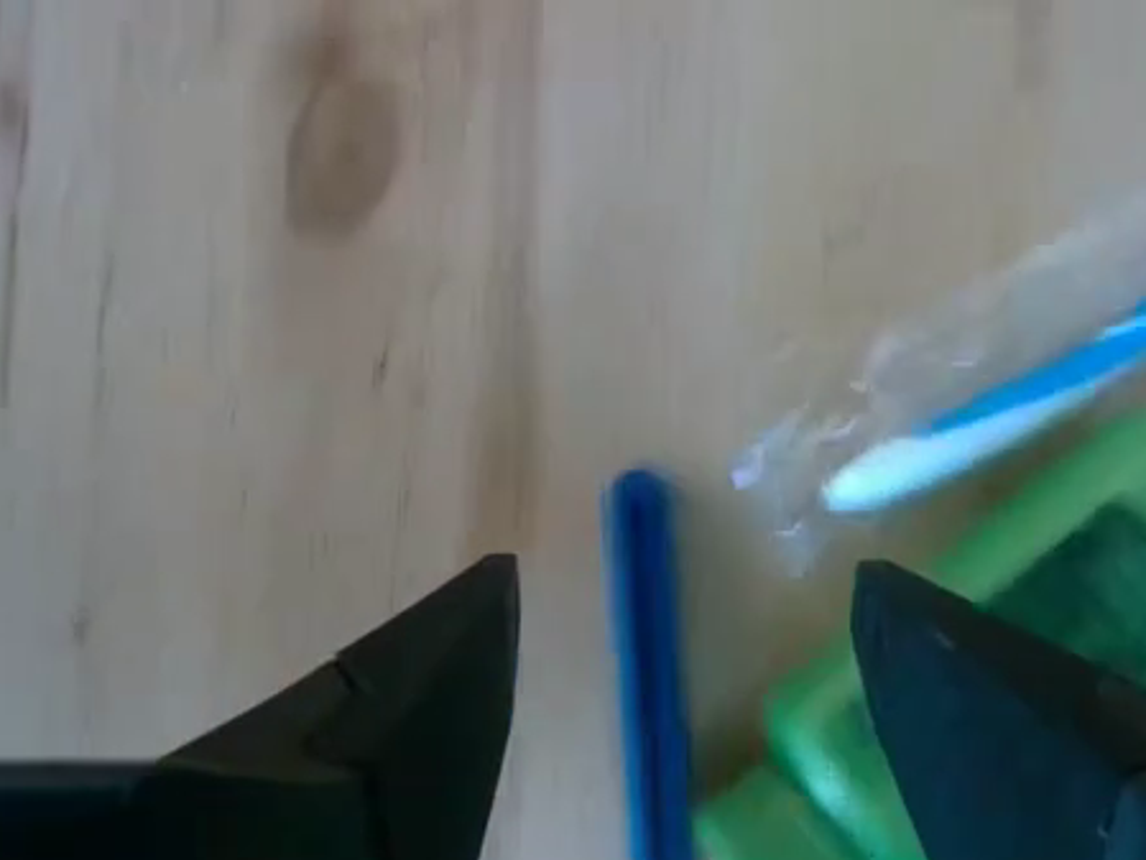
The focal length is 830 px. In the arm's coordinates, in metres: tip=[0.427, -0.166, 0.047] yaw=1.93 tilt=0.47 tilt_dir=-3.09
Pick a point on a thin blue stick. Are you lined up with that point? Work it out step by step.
Thin blue stick: at (647, 669)
Going straight down, the gripper lands at: (656, 601)
Offset right in the image ~ -0.001 m
Offset up in the image ~ -0.010 m
Image right, in the arm's axes = (cos(yaw), sin(yaw)) = (cos(1.93), sin(1.93)) = (-0.352, 0.936)
Image up, in the arm's axes = (-sin(yaw), cos(yaw)) = (-0.936, -0.352)
Move = offset right * image right + offset up * image up = -0.001 * (-0.352, 0.936) + (-0.010) * (-0.936, -0.352) = (0.010, 0.003) m
Target = tip + move = (0.427, -0.166) + (0.010, 0.003) = (0.437, -0.163) m
Distance to move = sqrt(0.010**2 + 0.003**2) = 0.010 m
Lined up (within 0.02 m)? 0.010 < 0.02, so yes
